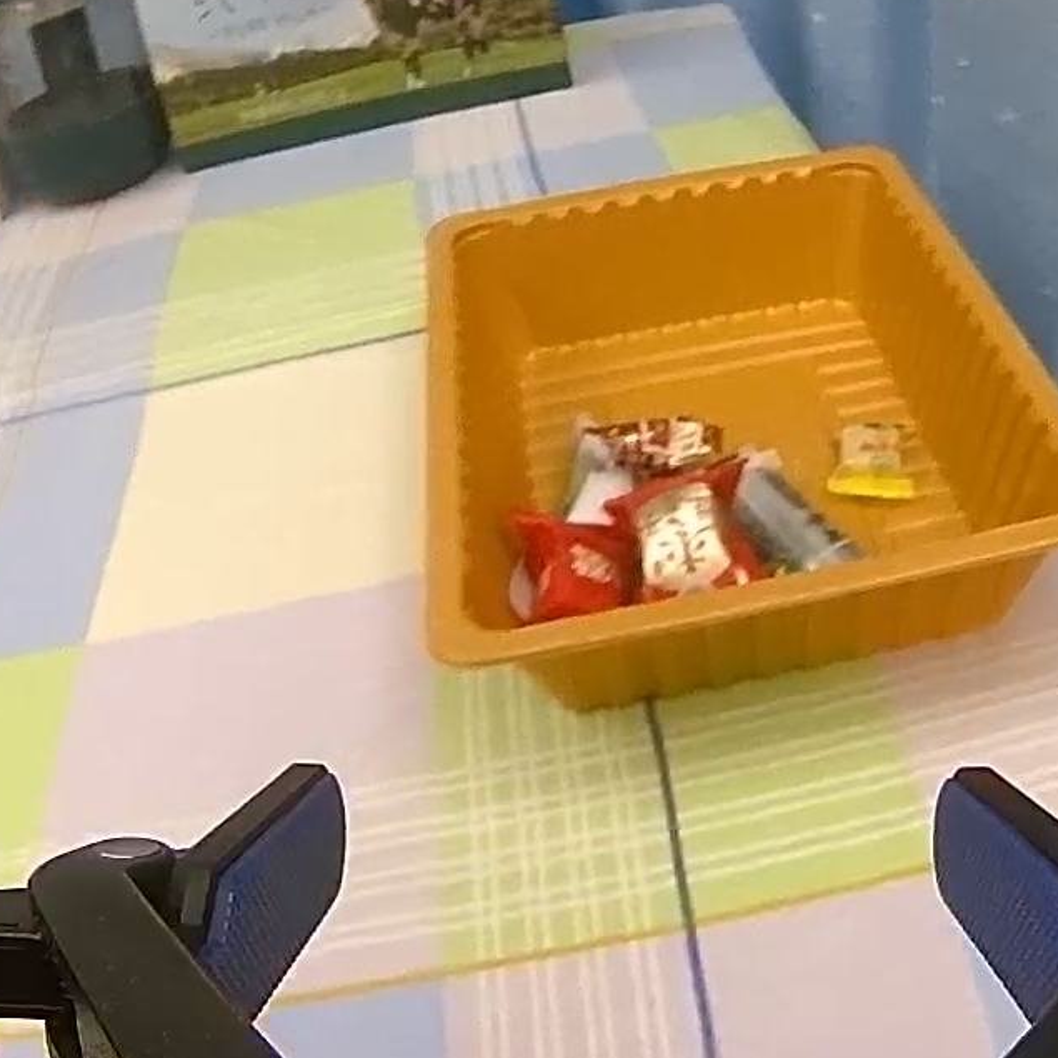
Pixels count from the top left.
teleop here, will the orange tray fit between the pads at 50 cm open? yes
